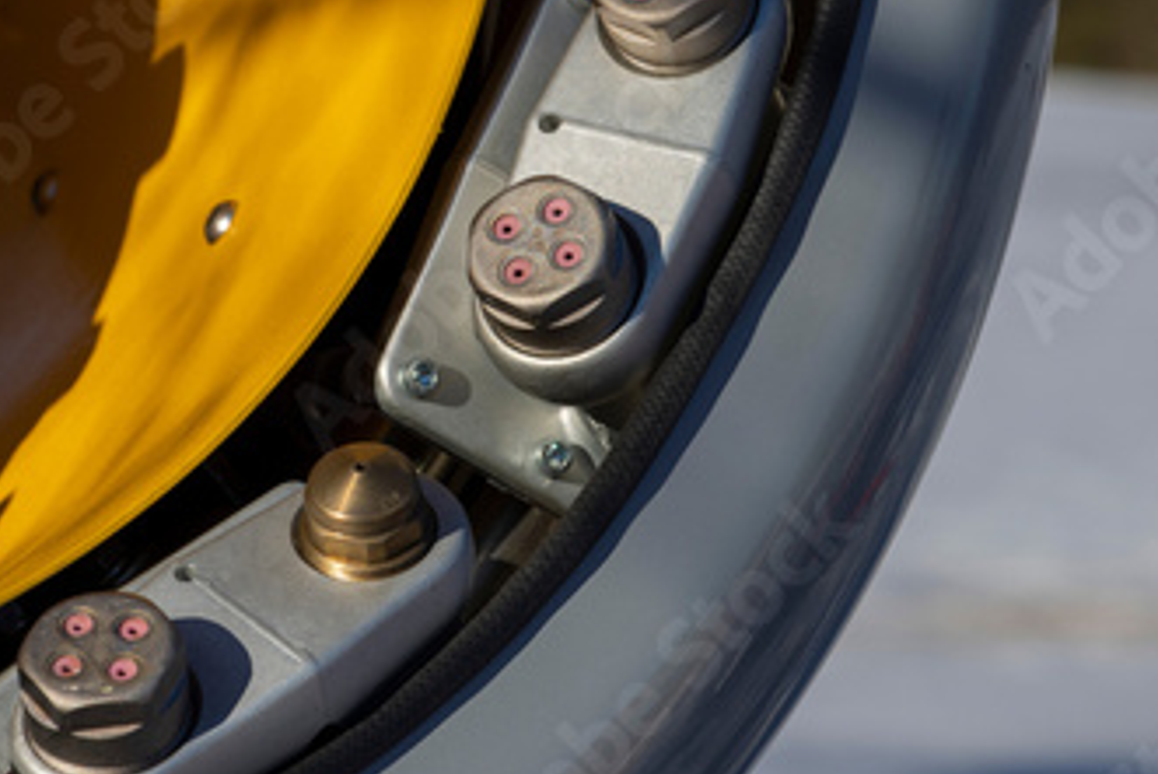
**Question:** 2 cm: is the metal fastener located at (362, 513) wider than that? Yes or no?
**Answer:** yes

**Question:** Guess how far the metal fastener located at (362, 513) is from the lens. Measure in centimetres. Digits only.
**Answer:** 86.3

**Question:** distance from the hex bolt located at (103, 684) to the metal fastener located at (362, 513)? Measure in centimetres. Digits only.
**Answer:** 7.3

